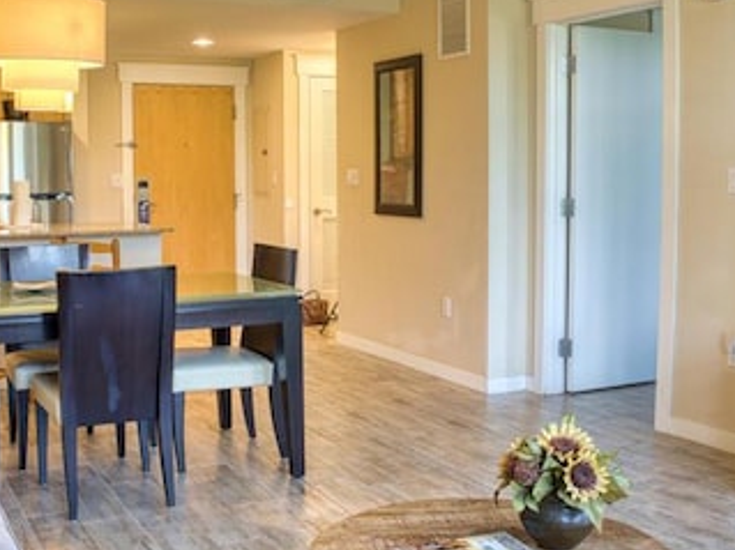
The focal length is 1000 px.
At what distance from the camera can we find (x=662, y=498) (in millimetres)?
3917

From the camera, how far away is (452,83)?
583 cm

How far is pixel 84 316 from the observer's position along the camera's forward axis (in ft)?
11.6

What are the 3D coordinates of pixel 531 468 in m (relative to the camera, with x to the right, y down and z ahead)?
(0.34, 0.41, 2.16)

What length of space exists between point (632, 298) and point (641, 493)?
6.76 feet

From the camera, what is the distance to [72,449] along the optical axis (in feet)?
11.8

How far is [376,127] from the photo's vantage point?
663 cm

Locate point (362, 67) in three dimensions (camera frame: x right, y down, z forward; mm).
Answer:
(-36, -1416, 6768)

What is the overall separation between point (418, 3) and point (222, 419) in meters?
2.85

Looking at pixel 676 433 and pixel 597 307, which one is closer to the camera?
pixel 676 433

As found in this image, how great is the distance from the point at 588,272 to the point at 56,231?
323cm

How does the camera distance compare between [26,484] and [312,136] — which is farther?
[312,136]

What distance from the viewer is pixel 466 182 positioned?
228 inches

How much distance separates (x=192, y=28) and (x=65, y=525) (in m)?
4.17

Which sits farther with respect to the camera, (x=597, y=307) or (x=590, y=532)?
(x=597, y=307)

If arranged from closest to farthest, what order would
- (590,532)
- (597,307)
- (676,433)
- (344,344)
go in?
(590,532), (676,433), (597,307), (344,344)

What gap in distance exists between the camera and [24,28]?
3662 mm

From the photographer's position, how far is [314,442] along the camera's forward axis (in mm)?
4666

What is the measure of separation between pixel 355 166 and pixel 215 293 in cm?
307

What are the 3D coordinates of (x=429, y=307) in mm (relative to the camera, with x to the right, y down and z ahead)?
(378, 197, 6213)

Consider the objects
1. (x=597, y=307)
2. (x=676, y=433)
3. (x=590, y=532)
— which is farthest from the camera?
(x=597, y=307)

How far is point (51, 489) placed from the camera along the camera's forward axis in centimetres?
396

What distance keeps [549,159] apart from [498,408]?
1.38 m
